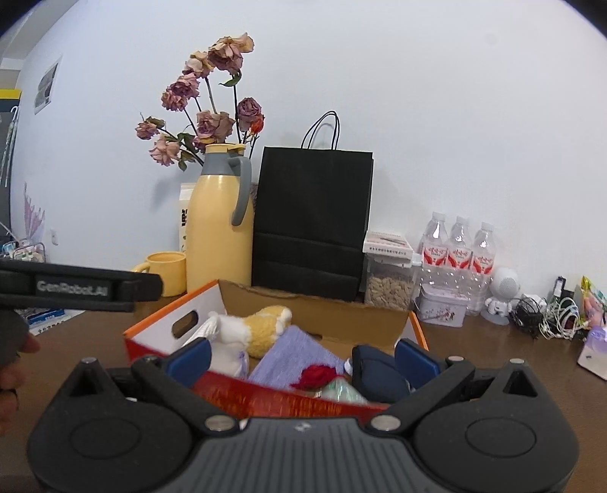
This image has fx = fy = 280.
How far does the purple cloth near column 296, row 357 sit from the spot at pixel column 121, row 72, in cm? 126.4 cm
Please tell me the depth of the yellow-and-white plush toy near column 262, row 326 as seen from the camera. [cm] 36.0 cm
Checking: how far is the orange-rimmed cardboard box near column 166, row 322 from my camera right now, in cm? 33.0 cm
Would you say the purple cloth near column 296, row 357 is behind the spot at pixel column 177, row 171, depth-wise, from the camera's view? no
